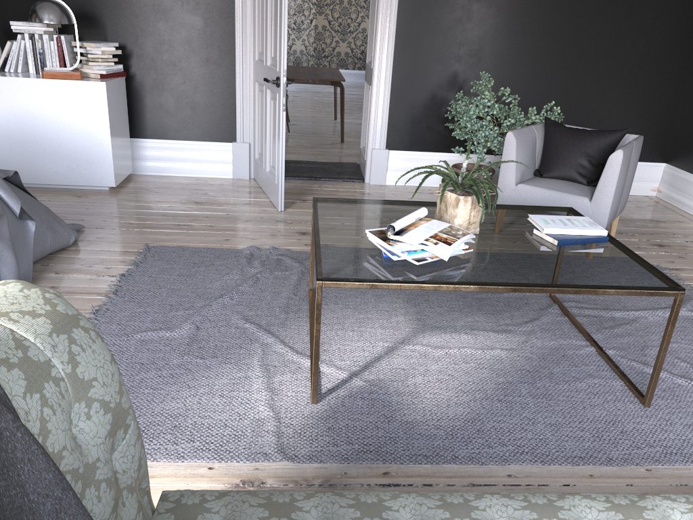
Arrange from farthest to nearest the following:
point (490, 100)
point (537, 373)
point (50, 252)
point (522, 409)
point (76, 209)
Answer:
point (490, 100)
point (76, 209)
point (50, 252)
point (537, 373)
point (522, 409)

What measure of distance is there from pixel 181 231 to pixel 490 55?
3.20 meters

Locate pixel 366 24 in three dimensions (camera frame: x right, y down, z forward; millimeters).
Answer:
(454, -5637, 13648)

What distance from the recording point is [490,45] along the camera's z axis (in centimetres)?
538

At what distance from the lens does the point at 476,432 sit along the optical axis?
2341 mm

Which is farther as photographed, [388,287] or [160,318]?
[160,318]

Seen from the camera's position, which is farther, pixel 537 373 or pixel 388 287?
pixel 537 373

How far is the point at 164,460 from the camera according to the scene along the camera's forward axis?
2094 millimetres

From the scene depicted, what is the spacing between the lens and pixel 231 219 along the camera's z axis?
14.9 ft

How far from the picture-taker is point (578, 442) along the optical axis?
7.61ft

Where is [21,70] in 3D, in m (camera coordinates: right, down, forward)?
(-2.66, -1.65, 4.91)

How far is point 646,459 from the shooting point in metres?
2.25

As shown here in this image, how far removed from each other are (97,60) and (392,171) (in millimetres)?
2726

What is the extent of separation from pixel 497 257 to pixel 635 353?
1036 millimetres

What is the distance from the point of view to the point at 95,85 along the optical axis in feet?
15.4

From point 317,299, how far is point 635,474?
132cm

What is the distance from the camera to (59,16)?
4482 mm

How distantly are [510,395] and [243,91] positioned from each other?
12.8 ft

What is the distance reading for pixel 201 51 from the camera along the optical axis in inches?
206

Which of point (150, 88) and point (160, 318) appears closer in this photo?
point (160, 318)

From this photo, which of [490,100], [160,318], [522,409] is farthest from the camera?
[490,100]

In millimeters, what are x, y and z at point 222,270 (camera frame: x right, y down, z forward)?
(-749, -9, 3641)

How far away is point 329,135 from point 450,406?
605cm
